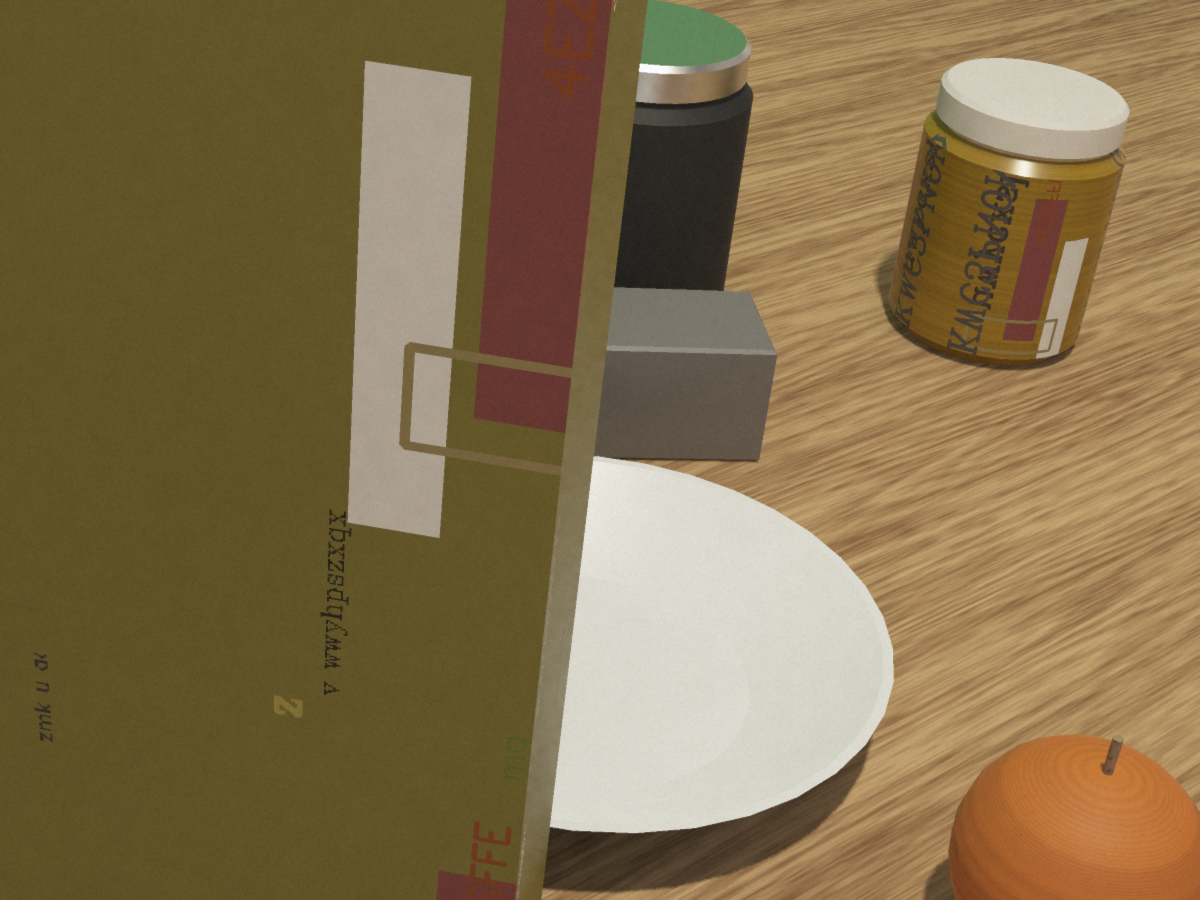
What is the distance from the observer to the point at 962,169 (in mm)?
685

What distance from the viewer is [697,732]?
508 millimetres

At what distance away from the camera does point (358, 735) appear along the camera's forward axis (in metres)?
0.342

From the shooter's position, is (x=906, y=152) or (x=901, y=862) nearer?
(x=901, y=862)

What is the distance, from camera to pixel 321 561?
323mm

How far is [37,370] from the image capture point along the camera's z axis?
12.25 inches

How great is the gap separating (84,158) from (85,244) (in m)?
0.015

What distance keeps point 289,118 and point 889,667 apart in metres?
0.282

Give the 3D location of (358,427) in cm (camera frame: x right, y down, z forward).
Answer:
(-4.0, -0.4, 30.8)

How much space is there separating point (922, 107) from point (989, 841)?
1.972 feet

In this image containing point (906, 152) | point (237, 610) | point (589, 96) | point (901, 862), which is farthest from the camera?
point (906, 152)

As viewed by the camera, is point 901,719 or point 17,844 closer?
point 17,844

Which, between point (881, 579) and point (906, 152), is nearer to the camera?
point (881, 579)

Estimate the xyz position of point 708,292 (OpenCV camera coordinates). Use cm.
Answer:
(3.8, -5.5, 65.1)

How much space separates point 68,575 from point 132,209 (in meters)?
0.075

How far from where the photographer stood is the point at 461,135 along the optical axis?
0.279 meters

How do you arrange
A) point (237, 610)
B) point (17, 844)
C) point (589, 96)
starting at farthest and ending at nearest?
point (17, 844)
point (237, 610)
point (589, 96)

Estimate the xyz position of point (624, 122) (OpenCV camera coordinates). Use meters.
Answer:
(0.004, -0.056, 0.317)

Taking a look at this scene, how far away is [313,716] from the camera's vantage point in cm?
34.1

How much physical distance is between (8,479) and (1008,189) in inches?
17.61

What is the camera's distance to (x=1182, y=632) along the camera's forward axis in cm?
58.0

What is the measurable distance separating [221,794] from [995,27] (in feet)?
2.807

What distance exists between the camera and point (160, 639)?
13.27 inches
